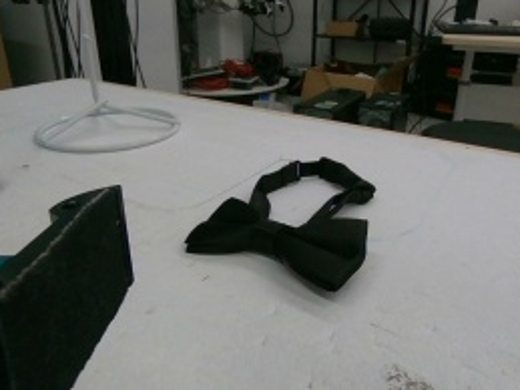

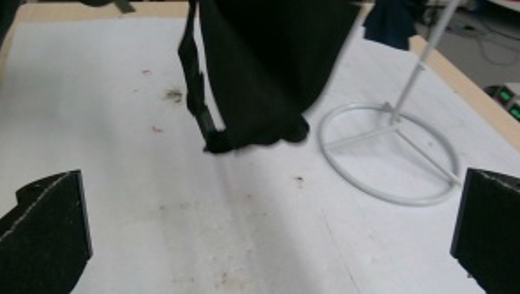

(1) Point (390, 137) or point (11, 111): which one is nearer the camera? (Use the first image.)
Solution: Point (390, 137).
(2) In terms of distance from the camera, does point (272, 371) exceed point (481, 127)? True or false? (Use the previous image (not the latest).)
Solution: False.
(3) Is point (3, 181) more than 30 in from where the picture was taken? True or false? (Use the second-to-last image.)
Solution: False.
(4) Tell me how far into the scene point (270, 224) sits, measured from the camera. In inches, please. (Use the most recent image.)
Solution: Approximately 11.5 in.
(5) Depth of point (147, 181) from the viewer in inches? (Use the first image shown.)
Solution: Approximately 13.0 in.
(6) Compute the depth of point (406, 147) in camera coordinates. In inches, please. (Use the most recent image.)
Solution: Approximately 15.4 in.
